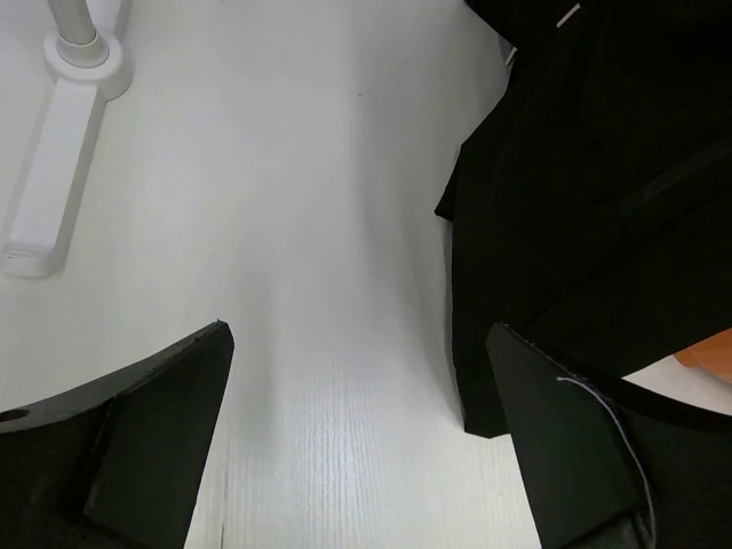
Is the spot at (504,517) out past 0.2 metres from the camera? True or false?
True
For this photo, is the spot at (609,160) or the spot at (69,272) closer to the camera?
Weighing the spot at (609,160) against the spot at (69,272) for camera distance, the nearer is the spot at (609,160).
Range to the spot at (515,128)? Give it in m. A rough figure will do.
The distance from the camera to the spot at (515,128) comes out to 0.32 metres.
